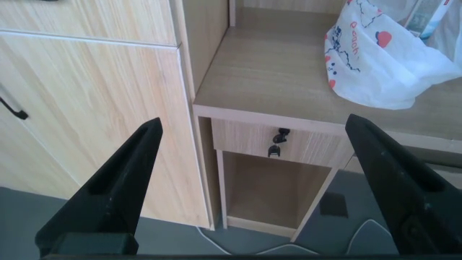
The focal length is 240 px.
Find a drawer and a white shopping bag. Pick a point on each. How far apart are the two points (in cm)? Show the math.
Drawer: at (320, 149), depth: about 49.4 cm
White shopping bag: at (384, 67), depth: about 38.1 cm
Difference in the image plane: about 15.2 cm
Depth difference = 49.4 - 38.1 = 11.3 cm
Straight-line distance = sqrt(difference in the image plane^2 + depth difference^2) = sqrt(15.2^2 + 11.3^2) = 18.9 cm
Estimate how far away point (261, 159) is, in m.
1.084
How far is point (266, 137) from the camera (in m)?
0.494
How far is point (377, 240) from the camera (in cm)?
100.7
